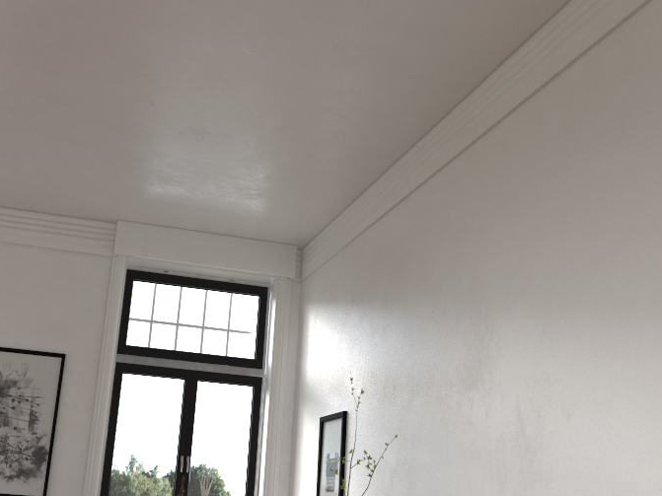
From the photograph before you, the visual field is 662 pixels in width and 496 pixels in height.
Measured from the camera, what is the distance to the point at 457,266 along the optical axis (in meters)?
5.49

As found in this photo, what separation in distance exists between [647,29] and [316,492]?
4.97 metres

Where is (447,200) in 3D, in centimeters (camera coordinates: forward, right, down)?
(577, 75, -31)

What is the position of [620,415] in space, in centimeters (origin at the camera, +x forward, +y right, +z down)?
(378, 121, 71)

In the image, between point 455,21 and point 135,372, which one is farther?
point 135,372

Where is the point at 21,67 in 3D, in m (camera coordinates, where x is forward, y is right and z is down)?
(5.49, -1.99, -1.16)

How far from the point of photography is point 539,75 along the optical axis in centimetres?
480

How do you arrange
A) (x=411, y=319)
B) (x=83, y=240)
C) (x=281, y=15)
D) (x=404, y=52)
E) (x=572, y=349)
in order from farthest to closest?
(x=83, y=240), (x=411, y=319), (x=404, y=52), (x=281, y=15), (x=572, y=349)

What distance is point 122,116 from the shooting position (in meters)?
6.14

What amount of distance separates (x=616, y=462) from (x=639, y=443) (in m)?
0.17

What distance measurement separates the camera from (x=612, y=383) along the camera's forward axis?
386 cm

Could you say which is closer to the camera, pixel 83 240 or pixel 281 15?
pixel 281 15

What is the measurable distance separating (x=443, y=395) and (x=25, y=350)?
4288 millimetres

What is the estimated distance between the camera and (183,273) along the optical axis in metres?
8.86

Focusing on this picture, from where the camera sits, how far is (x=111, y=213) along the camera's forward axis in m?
8.20

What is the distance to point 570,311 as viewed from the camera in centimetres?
424

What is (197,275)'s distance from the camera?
8.91m

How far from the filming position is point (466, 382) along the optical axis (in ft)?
17.0

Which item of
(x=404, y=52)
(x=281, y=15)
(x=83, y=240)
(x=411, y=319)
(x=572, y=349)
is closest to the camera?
(x=572, y=349)

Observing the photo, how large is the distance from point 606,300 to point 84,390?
5439 millimetres

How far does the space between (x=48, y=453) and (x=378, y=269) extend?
3.47 metres

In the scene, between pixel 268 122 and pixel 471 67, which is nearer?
pixel 471 67

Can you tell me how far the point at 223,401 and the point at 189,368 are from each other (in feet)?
1.55
